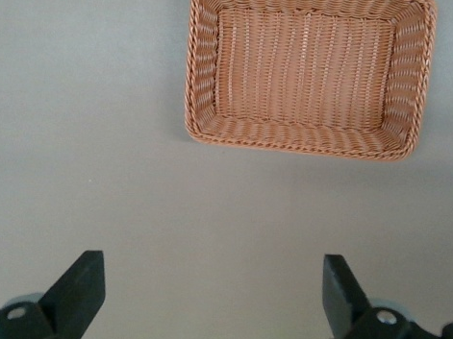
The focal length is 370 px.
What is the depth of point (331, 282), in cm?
13.6
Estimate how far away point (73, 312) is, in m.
0.122
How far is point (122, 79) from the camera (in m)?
0.609
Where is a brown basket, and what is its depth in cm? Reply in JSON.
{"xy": [313, 66], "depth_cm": 59.3}
